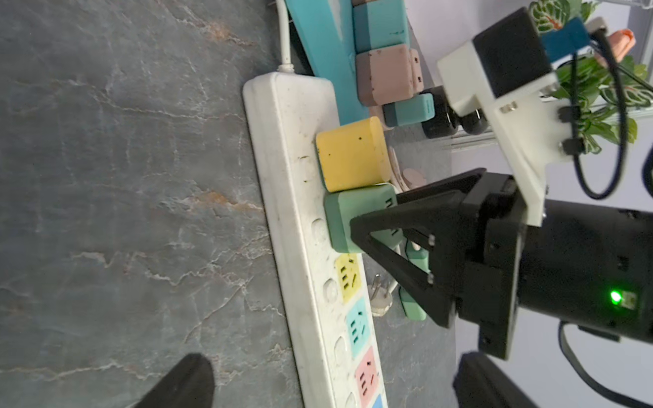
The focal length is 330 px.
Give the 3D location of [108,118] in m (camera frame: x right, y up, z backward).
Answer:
(-0.097, 0.036, -0.147)

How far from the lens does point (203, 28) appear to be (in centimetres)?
19.3

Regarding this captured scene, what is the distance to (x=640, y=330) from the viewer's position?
0.478ft

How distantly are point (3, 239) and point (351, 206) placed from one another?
0.168 meters

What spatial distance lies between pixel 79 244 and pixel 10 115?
5.0 centimetres

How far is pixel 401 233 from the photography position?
21.2 cm

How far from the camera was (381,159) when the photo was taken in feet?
0.730

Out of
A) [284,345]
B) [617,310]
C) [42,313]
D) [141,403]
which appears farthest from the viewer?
[284,345]

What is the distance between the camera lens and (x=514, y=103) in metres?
0.150

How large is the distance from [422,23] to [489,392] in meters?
0.668

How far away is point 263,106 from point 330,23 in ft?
0.299

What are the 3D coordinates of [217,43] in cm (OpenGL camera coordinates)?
(-6.7, 9.4, -20.2)

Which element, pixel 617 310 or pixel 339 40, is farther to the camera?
pixel 339 40

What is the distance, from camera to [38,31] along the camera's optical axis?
126mm

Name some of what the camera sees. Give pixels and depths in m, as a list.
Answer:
- white strip (297, 207): 0.214 m

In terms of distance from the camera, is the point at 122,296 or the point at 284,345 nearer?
the point at 122,296

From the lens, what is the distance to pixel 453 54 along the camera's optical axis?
0.155 metres

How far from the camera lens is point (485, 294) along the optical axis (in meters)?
0.154
